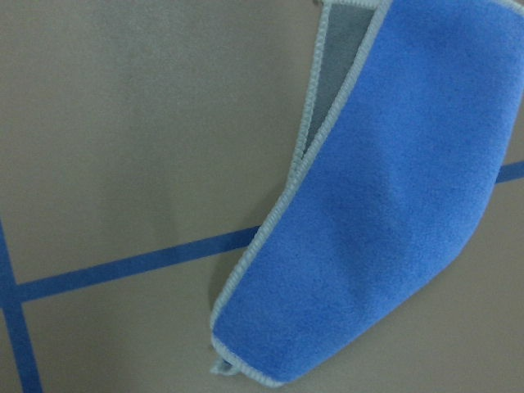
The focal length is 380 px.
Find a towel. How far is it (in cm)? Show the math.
Pixel: (413, 97)
Endpoints: (292, 161), (476, 227)
Span in pixels = sqrt((476 - 292)**2 + (227 - 161)**2) = 195 px
Real span ~ 10.9 cm
Depth = focal length * real span / span in pixels = 380 * 10.9 / 195 = 21.2 cm
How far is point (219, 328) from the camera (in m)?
0.197
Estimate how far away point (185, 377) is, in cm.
21.5
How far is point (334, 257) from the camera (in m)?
0.205
